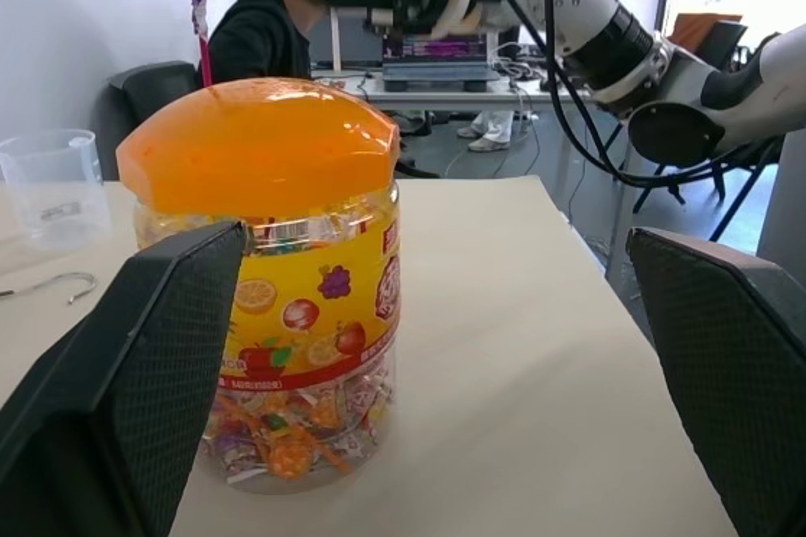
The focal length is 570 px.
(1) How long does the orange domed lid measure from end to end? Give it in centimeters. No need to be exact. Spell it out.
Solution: fourteen centimetres
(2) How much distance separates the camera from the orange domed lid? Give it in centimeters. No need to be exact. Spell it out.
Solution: twenty-five centimetres
